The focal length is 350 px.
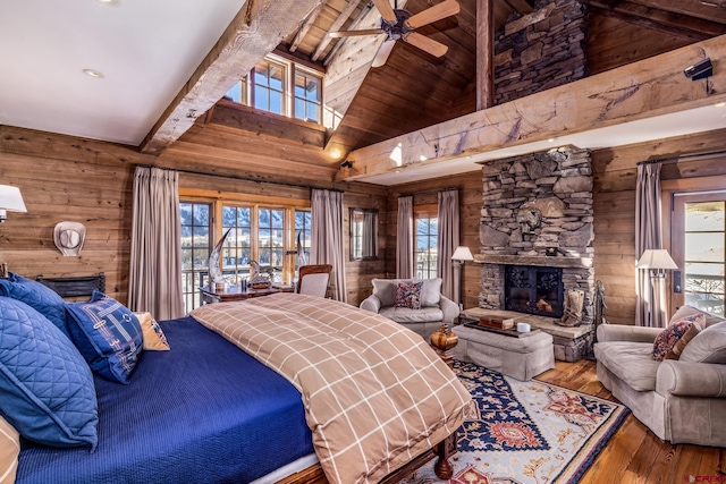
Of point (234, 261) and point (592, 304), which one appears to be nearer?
point (592, 304)

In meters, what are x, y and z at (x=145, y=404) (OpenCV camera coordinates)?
(-0.79, 0.59, 1.30)

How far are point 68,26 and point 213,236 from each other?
3212 mm

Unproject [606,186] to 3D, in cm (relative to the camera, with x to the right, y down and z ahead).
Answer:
(303, -69, 442)

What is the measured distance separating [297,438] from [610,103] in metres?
3.22

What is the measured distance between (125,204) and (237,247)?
1474 millimetres

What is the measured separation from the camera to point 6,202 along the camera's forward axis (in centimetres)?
270

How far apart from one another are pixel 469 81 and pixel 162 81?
453 cm

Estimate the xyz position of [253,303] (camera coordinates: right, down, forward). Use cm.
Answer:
(-85, 48, 276)

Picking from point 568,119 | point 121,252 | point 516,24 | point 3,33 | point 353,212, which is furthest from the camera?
point 353,212

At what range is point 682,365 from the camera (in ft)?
7.71

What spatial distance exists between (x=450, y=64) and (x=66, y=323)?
5340 millimetres

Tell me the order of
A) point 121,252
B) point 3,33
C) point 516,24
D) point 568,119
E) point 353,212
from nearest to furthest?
point 3,33 → point 568,119 → point 121,252 → point 516,24 → point 353,212

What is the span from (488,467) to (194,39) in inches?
123

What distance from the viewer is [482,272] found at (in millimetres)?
5309

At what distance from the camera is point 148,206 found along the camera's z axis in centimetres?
430

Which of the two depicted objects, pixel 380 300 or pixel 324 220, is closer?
pixel 380 300

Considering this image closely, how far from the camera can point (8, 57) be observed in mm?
2311

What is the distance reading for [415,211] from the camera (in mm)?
6574

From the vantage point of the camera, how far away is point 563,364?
3934mm

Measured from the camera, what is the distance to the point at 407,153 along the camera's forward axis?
4469 millimetres

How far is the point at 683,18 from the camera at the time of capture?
12.3ft

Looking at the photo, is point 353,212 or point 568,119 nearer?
point 568,119
